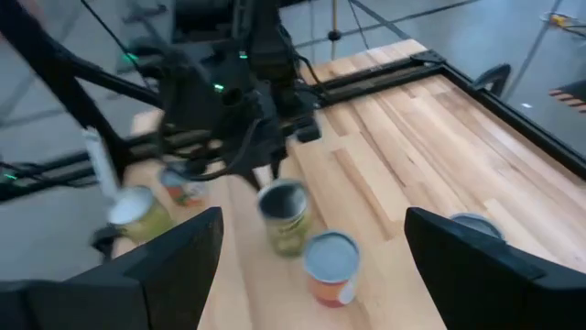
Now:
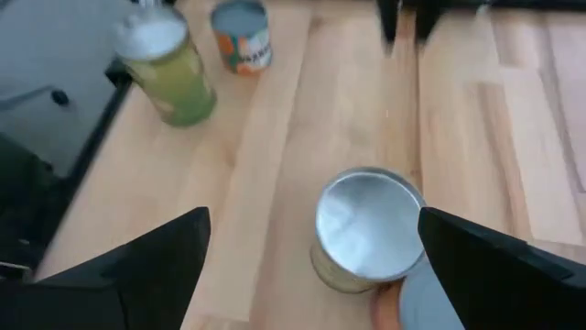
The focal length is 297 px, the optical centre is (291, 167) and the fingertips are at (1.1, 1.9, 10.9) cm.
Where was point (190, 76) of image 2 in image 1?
[162, 218]
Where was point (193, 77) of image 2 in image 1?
[163, 217]
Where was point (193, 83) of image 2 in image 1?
[164, 222]
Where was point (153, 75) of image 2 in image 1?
[140, 227]
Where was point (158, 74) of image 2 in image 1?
[143, 225]
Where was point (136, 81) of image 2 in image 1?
[126, 235]
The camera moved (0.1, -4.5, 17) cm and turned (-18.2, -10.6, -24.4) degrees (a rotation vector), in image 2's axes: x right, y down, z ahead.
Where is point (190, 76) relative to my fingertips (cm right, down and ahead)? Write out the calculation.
In image 1: (162, 218)
Lens distortion: small
Without the rotation = (162, 218) rotated by (18.2, 10.6, 24.4) degrees = (230, 81)
Shift in x = 230 - 190 = 40 px
Pixels from centre = 230 - 291 = -61 px
Depth = (focal length * move right - pixels from centre * move ahead) / shift = (297 * 0.1 - (-61) * 17) / 40 = (29.7 - (-1037)) / 40 = 1066.7 / 40 = 26.7 cm
Right of the camera = (x - centre x) * depth / focal length = (190 - 291) * 26.7 / 297 = -9.1 cm
Down from the camera = (y - centre y) * depth / focal length = (76 - 167) * 26.7 / 297 = -8.2 cm
From the fingertips = (right, down, depth) - fingertips = (-9.1, -8.2, 26.7) - (1.1, 1.9, 10.9) = (-10.2, -10.1, 15.8) cm
If I closed now, would that point be between the fingertips? no
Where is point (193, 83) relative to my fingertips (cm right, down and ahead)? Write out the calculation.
In image 1: (164, 222)
Lens distortion: small
Without the rotation = (164, 222) rotated by (18.2, 10.6, 24.4) degrees = (231, 85)
Shift in x = 231 - 193 = 38 px
Pixels from centre = 231 - 291 = -60 px
Depth = (focal length * move right - pixels from centre * move ahead) / shift = (297 * 0.1 - (-60) * 17) / 38 = (29.7 - (-1020)) / 38 = 1049.7 / 38 = 27.6 cm
Right of the camera = (x - centre x) * depth / focal length = (193 - 291) * 27.6 / 297 = -9.1 cm
Down from the camera = (y - centre y) * depth / focal length = (83 - 167) * 27.6 / 297 = -7.8 cm
From the fingertips = (right, down, depth) - fingertips = (-9.1, -7.8, 27.6) - (1.1, 1.9, 10.9) = (-10.2, -9.7, 16.7) cm
If I closed now, would that point be between the fingertips? no
